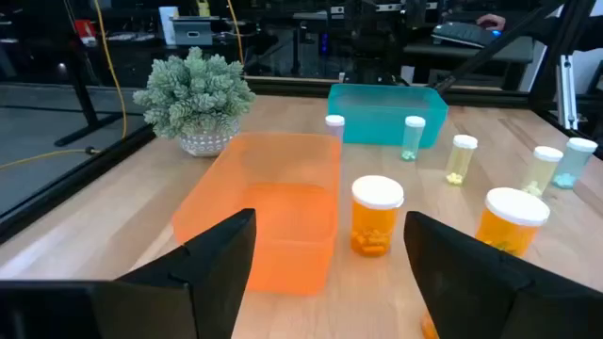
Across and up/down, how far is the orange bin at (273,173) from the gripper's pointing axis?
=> left 50 mm; down 80 mm
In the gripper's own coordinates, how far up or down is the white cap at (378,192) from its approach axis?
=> down 50 mm
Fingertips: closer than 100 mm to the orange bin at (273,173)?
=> no
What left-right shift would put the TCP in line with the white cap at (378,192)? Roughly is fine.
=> right 53 mm
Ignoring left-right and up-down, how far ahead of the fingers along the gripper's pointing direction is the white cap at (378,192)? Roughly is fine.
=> 145 mm
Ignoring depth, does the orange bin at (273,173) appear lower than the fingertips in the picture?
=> no
